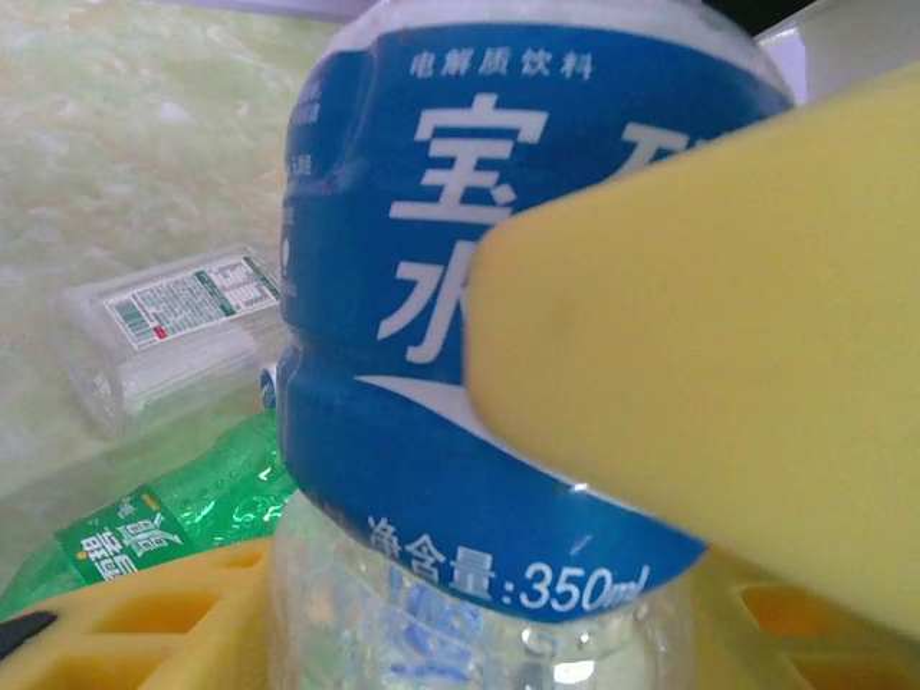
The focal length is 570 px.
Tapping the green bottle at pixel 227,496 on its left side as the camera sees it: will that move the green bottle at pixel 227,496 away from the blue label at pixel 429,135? no
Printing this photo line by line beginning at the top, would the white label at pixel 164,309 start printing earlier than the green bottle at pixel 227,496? yes
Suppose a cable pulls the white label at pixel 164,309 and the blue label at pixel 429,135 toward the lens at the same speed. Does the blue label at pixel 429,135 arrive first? yes
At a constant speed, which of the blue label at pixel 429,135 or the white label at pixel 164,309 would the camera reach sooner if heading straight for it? the blue label
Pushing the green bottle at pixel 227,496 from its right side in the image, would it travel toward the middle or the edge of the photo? the edge
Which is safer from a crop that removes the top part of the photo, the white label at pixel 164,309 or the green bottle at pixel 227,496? the green bottle
